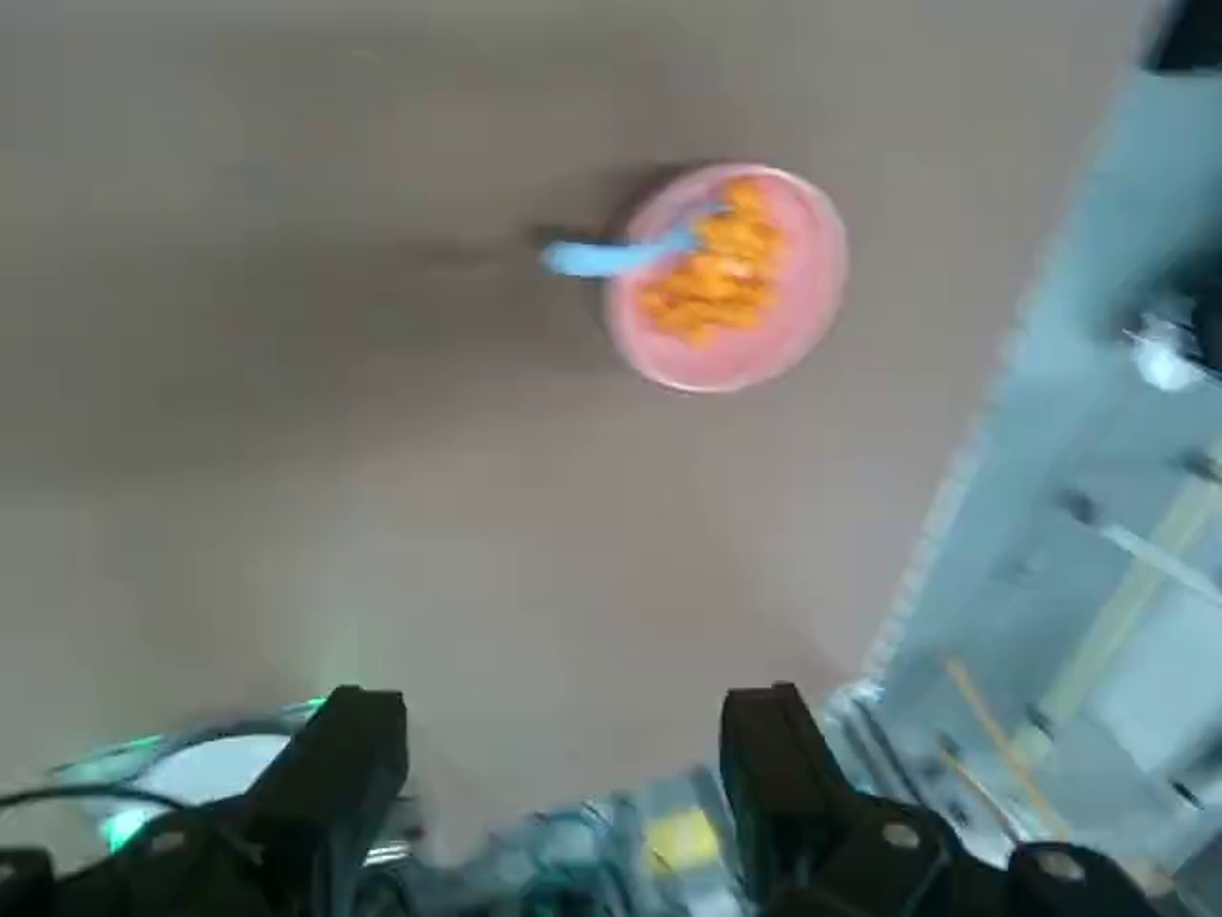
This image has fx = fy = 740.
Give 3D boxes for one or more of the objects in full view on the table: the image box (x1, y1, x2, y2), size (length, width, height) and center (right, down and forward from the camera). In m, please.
pink bowl: [605, 164, 848, 392], [0.136, 0.129, 0.061], [0.059, -0.109, 0.435] m

